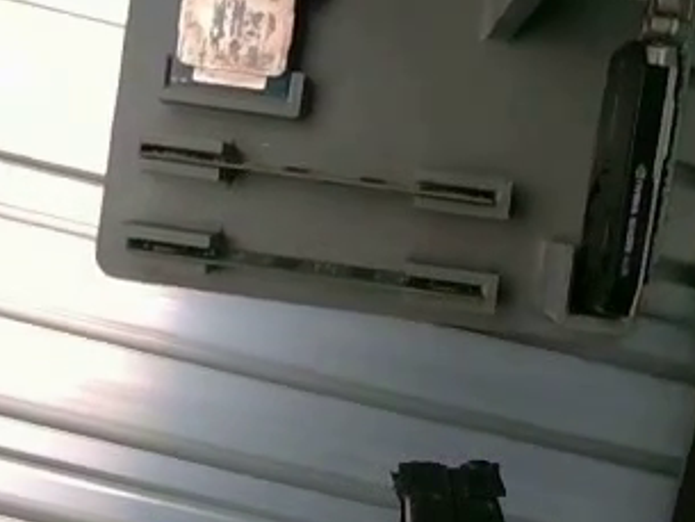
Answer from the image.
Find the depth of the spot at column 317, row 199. The spot at column 317, row 199 appears at a camera distance of 357 mm.
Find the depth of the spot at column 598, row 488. The spot at column 598, row 488 appears at a camera distance of 368 mm.
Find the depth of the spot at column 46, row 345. The spot at column 46, row 345 appears at a camera distance of 374 mm.
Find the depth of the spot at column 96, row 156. The spot at column 96, row 156 appears at a camera distance of 368 mm.
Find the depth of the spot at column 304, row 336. The spot at column 304, row 336 appears at a camera distance of 368 mm.
